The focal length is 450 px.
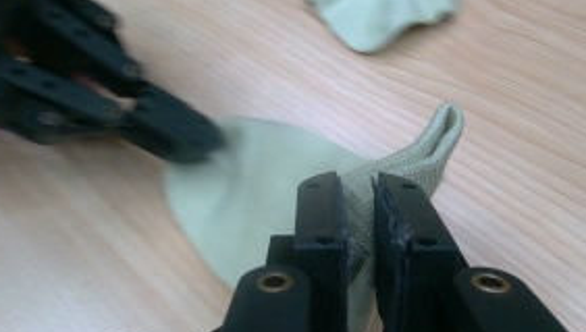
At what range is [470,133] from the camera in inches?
8.64

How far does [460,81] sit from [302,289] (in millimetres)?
199

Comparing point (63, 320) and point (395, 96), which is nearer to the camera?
point (63, 320)

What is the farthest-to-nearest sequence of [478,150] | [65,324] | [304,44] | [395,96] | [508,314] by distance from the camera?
1. [304,44]
2. [395,96]
3. [478,150]
4. [65,324]
5. [508,314]

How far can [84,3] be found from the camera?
7.74 inches

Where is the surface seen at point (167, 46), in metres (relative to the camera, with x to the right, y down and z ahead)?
(-0.072, -0.068, 0.267)

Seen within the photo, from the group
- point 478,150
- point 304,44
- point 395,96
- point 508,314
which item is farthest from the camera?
point 304,44

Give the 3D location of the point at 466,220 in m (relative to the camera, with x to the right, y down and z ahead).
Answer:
(0.077, 0.024, 0.195)

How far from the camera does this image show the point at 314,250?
0.078 m

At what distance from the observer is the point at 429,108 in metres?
0.229

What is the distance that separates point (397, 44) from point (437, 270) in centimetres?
20.2

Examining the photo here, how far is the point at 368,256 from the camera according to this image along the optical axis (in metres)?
0.105

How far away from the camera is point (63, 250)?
20.4 centimetres

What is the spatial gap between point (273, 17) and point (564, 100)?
6.53 inches

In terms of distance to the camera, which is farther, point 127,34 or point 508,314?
point 127,34

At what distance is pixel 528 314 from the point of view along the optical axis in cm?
6.2

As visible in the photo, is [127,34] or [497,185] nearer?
[497,185]

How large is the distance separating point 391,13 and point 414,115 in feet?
0.204

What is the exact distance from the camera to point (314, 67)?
9.84 inches

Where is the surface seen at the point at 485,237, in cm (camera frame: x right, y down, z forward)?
(8.3, 3.1, 19.1)

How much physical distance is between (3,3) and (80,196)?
0.087 m

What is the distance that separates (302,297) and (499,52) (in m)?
0.226

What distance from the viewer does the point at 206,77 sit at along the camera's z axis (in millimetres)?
252
